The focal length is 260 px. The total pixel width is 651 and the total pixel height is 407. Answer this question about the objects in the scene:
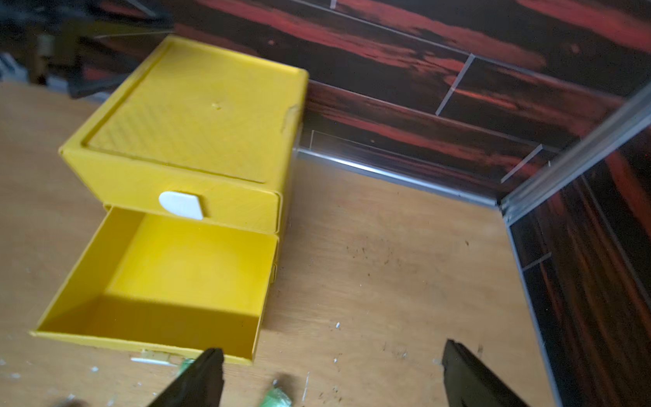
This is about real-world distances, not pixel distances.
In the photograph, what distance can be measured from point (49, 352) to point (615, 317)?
785 millimetres

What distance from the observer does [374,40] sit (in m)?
0.421

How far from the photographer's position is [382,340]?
1.310 ft

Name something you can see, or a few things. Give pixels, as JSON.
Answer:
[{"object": "drawer", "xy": [144, 341]}]

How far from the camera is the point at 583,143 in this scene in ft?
1.587

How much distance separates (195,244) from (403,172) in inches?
18.56

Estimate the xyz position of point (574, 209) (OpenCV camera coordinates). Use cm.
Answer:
(47.9, 1.1, 49.6)

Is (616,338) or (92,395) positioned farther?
(616,338)

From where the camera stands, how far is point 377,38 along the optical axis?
41.8 centimetres

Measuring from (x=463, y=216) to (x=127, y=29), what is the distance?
61.7cm

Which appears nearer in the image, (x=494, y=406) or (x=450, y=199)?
(x=494, y=406)

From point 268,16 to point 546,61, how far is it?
435 millimetres

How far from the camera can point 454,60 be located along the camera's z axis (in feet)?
1.386

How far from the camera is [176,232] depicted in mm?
351

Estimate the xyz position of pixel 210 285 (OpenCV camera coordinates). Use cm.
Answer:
(-14.4, 9.7, 32.9)

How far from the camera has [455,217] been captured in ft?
1.879

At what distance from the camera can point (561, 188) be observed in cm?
53.3

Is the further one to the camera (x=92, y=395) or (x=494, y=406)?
(x=92, y=395)
